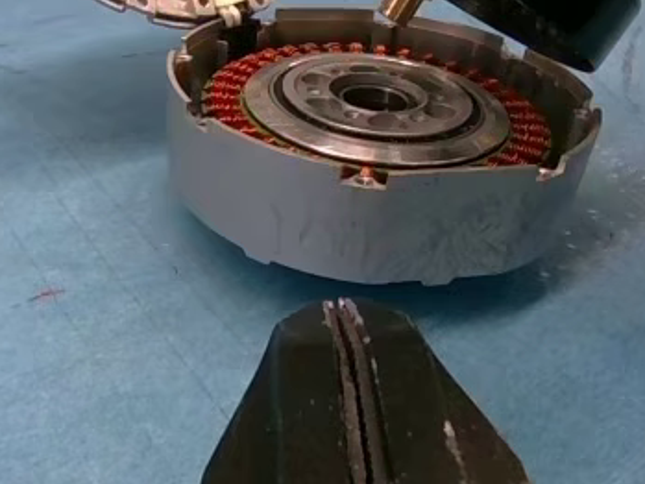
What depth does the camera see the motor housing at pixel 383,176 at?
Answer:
13.4 centimeters
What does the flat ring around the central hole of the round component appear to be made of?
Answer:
Bare, silvery metal
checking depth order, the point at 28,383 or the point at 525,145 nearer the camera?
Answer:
the point at 28,383
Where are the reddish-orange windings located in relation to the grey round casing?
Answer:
The reddish-orange windings are inside the grey round casing.
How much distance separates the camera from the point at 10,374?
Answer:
13.5 centimeters
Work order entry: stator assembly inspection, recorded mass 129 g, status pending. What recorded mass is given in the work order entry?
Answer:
129 g
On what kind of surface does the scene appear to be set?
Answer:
The scene is set on a blue, slightly marked and worn flat surface.
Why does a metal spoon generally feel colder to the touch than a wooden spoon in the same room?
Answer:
Metal conducts heat away from the skin more quickly than wood does.
